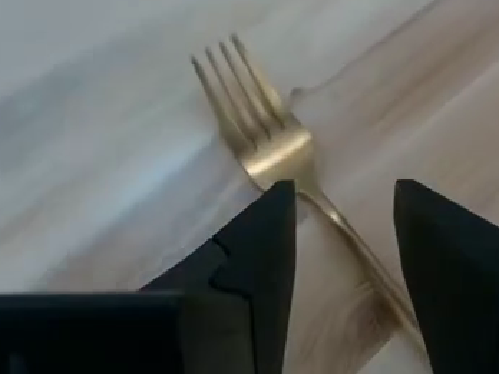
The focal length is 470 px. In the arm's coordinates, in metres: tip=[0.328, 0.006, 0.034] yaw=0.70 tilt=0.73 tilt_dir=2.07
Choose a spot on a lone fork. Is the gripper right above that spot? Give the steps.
Lone fork: at (273, 151)
Where the gripper would land: (313, 226)
Offset right in the picture: about -0.013 m
Offset up in the picture: about 0.024 m
Picture right, in the arm's axes = (cos(yaw), sin(yaw)) = (cos(0.70), sin(0.70)) = (0.765, 0.644)
Picture up, in the arm's axes = (-sin(yaw), cos(yaw)) = (-0.644, 0.765)
Move = offset right * picture right + offset up * picture up = -0.013 * (0.765, 0.644) + 0.024 * (-0.644, 0.765) = (-0.025, 0.010) m
Target = tip + move = (0.328, 0.006) + (-0.025, 0.010) = (0.303, 0.016) m
Length of the move = sqrt((-0.025)^2 + 0.010^2) = 0.027 m
Lined up (within 0.02 m)? 0.027 >= 0.02, so no
